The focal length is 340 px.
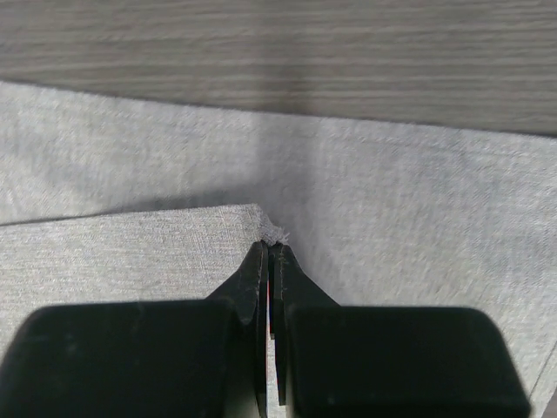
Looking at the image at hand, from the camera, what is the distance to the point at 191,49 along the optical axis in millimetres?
157

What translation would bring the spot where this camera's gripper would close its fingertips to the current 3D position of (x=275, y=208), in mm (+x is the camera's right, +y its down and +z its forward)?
(1, -18, 29)

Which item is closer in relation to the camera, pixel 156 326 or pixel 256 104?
pixel 156 326

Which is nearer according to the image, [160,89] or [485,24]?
[485,24]

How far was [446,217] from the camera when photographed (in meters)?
0.171

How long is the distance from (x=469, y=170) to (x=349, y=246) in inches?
2.72

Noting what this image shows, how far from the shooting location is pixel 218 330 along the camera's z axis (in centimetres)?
3.7

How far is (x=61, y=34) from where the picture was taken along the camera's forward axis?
0.160 meters

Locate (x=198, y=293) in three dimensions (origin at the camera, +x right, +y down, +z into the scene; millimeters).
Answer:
(-47, 50, 198)

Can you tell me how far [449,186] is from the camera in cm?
16.5

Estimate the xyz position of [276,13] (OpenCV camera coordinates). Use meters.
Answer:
(-0.002, -0.086, 0.148)

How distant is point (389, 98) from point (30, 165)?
0.627ft

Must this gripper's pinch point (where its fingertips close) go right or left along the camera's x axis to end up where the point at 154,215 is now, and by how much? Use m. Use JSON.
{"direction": "left", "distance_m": 0.065}

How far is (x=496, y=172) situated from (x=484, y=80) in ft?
0.142

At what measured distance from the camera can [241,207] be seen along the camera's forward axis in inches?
6.77

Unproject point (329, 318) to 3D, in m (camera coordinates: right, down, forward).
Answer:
(0.005, 0.011, 0.033)

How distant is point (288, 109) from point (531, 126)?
11.1cm

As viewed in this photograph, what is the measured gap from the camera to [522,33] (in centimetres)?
14.1

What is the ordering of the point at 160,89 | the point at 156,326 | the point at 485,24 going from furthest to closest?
the point at 160,89, the point at 485,24, the point at 156,326

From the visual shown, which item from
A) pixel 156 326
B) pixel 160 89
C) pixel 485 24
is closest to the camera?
pixel 156 326

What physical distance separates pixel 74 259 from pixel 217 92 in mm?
133

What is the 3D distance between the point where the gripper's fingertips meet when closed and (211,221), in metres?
0.047

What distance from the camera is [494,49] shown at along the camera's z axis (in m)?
0.144

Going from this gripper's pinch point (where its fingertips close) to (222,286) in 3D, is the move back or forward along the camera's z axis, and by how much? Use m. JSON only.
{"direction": "back", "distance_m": 0.056}

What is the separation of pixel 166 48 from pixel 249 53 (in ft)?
0.128

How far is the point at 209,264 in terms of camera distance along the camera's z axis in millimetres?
190

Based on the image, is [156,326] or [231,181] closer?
[156,326]
